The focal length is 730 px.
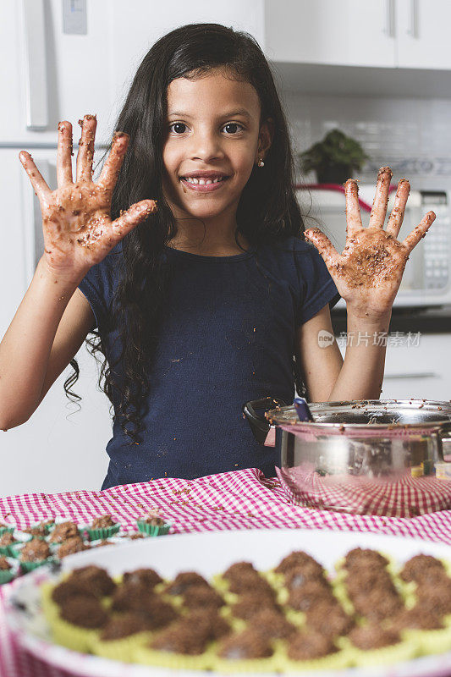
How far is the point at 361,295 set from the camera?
0.91m

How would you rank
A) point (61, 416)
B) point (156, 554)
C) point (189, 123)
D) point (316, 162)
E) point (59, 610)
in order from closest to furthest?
point (59, 610) → point (156, 554) → point (189, 123) → point (61, 416) → point (316, 162)

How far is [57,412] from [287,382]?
0.78 metres

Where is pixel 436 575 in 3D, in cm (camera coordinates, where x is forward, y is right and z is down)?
(43, 12, 14)

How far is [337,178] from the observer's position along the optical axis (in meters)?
2.37

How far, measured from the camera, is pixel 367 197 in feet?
6.87

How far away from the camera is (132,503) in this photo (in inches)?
29.0

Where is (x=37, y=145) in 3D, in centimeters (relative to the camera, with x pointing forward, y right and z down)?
(181, -46, -48)

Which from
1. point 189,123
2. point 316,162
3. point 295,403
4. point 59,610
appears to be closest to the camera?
point 59,610

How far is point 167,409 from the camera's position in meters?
1.12

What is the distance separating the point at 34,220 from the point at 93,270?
698 mm

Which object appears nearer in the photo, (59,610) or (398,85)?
(59,610)

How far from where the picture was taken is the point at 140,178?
112 centimetres

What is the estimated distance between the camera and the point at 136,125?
1.14 meters

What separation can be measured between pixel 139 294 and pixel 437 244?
129 centimetres

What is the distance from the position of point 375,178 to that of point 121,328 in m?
1.74

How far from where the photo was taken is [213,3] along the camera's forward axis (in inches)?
73.2

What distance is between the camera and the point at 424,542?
0.49 metres

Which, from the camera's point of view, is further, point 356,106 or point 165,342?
point 356,106

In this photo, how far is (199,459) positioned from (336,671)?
0.81 metres

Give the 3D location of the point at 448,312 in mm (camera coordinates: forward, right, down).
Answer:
(2102, 641, -74)

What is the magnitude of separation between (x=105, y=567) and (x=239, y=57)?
2.92 ft

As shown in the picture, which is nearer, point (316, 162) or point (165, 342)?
point (165, 342)
